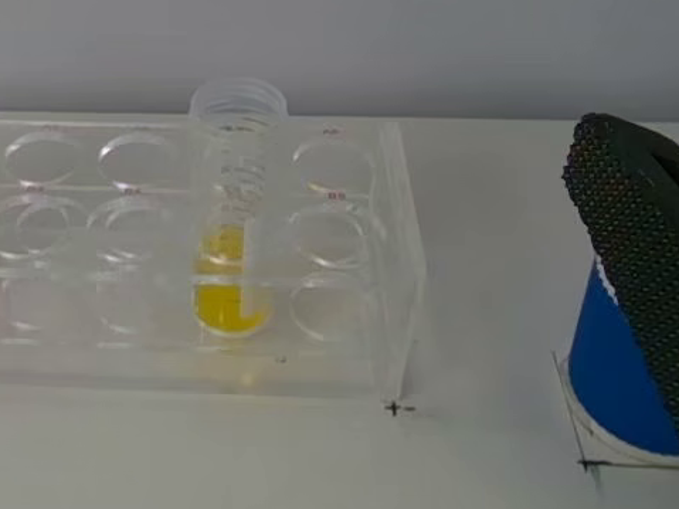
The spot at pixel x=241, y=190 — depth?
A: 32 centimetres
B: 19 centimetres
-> A
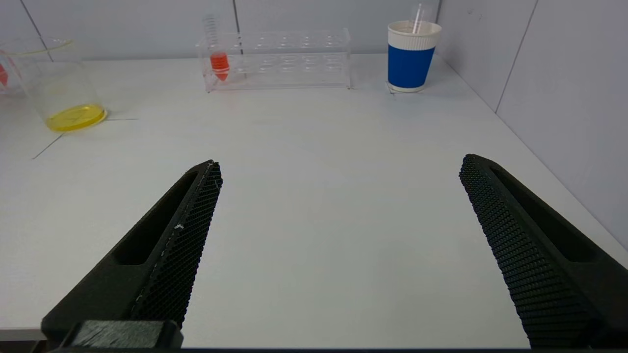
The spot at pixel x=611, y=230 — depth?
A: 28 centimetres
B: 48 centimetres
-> A
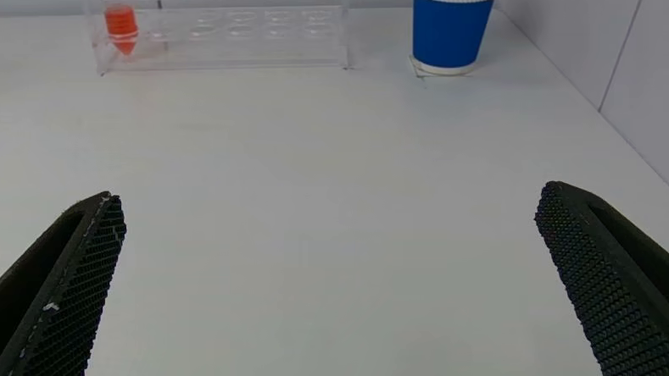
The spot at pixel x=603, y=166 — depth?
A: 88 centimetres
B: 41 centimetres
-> B
